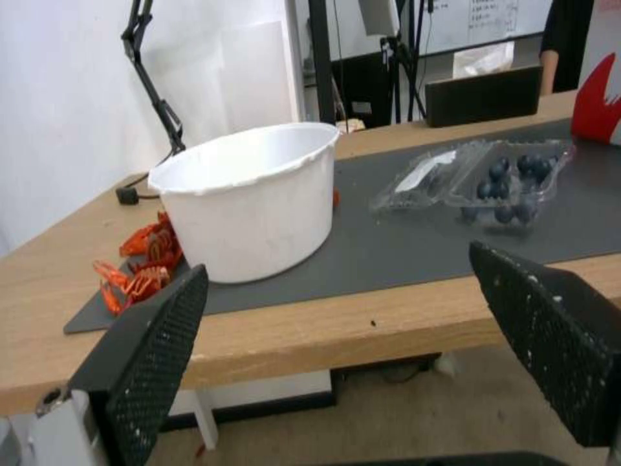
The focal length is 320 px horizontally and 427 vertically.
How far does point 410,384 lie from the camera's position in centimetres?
117.6

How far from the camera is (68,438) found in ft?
0.193

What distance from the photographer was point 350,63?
2684 millimetres

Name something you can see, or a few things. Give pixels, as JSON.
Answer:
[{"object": "container", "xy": [511, 185]}]

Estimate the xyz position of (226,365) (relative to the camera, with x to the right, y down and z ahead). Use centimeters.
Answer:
(-6.7, 7.9, 25.6)

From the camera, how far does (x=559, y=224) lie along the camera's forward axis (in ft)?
1.065

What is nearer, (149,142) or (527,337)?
(527,337)

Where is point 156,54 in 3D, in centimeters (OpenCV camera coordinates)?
(-38.9, -34.6, 79.6)

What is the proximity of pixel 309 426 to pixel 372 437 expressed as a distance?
21.7cm

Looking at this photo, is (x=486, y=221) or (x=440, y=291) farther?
(x=486, y=221)

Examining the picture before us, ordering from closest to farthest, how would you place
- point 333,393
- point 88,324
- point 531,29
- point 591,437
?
point 591,437
point 88,324
point 333,393
point 531,29

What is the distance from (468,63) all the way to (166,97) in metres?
0.762

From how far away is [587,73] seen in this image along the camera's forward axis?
1.592 feet

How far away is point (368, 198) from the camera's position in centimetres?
46.4

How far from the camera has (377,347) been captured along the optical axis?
25.0cm

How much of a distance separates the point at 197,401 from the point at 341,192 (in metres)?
0.808

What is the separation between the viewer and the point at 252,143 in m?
0.481

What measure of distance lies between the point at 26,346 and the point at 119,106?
66.5cm
